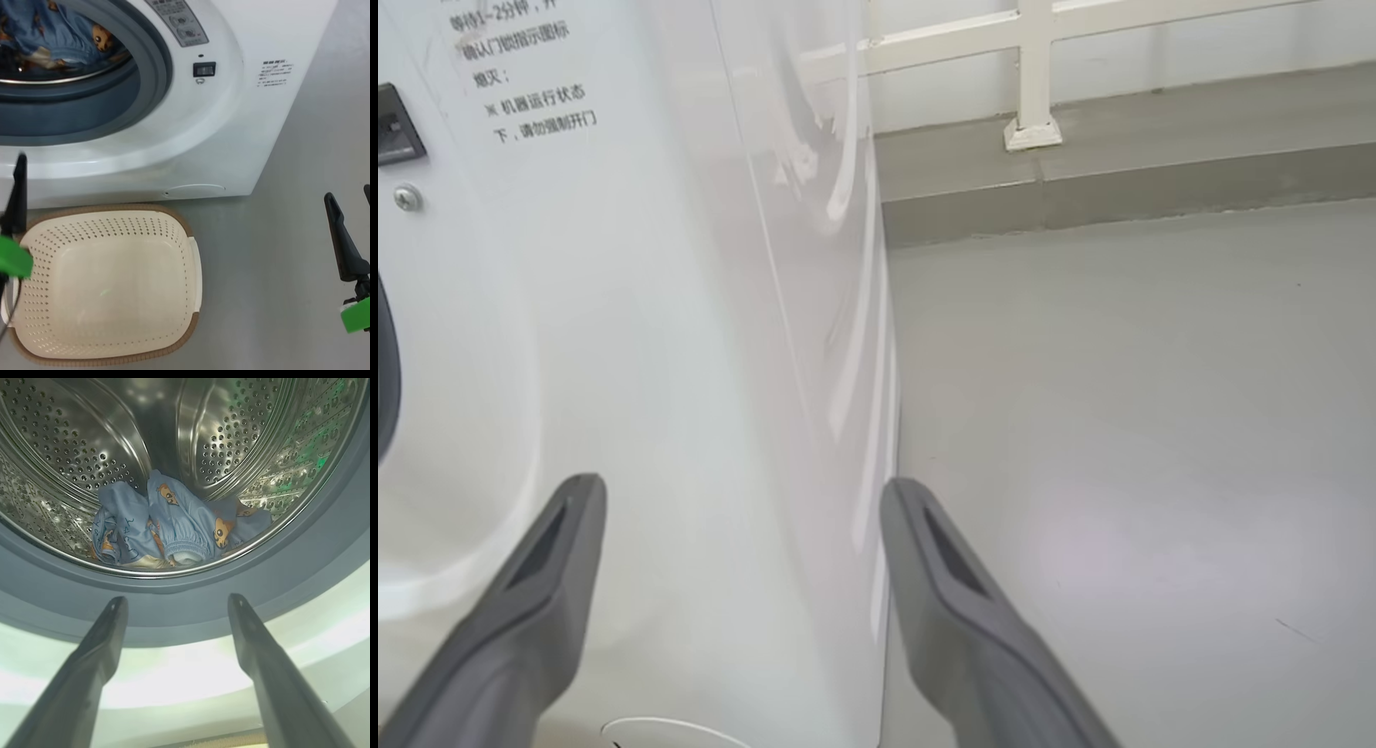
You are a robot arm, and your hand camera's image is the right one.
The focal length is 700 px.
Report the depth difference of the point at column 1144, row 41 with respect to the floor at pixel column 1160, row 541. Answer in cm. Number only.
39.2
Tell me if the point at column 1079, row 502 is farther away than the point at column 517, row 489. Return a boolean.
true
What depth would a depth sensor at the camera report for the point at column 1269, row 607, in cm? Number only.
52.1
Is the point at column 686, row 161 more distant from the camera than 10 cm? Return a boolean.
true
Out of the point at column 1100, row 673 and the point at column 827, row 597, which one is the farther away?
point at column 1100, row 673
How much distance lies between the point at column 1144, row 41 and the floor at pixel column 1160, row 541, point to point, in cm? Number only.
68.3
